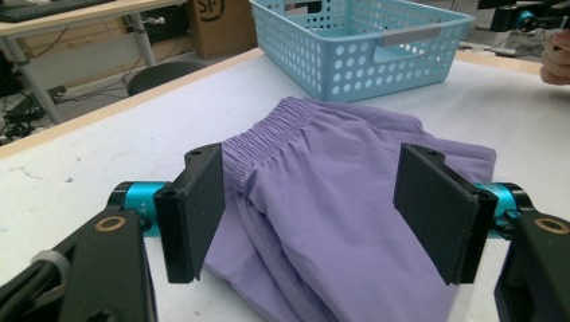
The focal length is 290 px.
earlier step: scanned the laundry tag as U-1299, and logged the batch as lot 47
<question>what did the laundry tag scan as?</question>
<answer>the laundry tag scanned as U-1299.</answer>
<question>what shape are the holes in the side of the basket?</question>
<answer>the holes are round.</answer>
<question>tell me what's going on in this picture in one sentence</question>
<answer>a gripper with two black fingers is over a purple garment with an elastic waistband on a white table, with a light blue basket behind it.</answer>
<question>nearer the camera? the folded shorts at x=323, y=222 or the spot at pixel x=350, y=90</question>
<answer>The folded shorts at x=323, y=222.</answer>
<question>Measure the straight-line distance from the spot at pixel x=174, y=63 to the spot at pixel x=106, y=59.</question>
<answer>About 738 mm.</answer>
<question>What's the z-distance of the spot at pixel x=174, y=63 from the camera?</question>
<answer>About 1177 mm.</answer>
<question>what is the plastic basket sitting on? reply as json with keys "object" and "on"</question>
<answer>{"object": "plastic basket", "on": "white table"}</answer>
